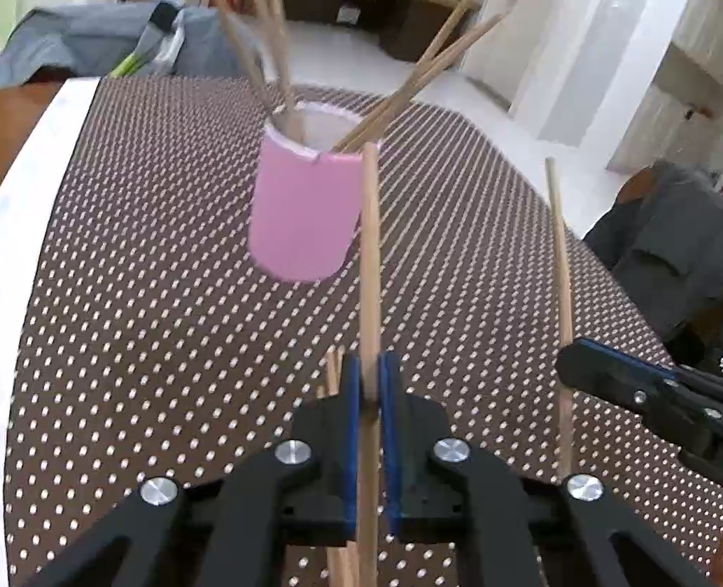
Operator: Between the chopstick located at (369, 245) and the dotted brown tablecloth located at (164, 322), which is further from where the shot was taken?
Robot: the dotted brown tablecloth
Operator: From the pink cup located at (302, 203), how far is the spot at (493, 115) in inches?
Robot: approximately 120.9 inches
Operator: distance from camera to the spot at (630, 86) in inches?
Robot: approximately 94.9 inches
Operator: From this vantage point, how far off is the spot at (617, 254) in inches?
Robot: approximately 29.0 inches
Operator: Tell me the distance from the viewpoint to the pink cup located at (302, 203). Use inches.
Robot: approximately 10.4 inches
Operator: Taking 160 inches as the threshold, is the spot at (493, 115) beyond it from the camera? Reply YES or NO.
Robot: NO
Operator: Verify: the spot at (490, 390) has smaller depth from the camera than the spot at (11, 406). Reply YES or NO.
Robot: NO
